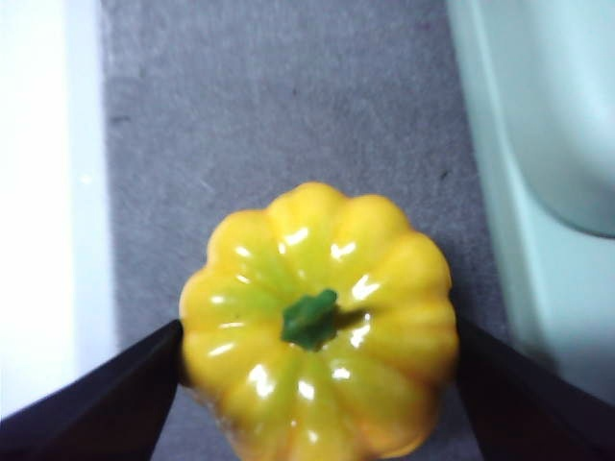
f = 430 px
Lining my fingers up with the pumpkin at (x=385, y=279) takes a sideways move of 0.7 in to the right.
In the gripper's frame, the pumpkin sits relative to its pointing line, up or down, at 0.8 in up.
